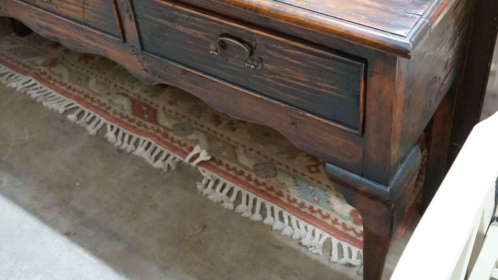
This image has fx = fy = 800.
Find the distance between the kilim rug near (186, 139) and the camera. Give it in m.
Answer: 2.31 m
What depth does the camera see the wooden furniture leg in background near (438, 145) at? Give it in m.
Answer: 1.86 m
Quick one: depth of the drawer near (259, 50)? Give it in m.
Answer: 1.50 m
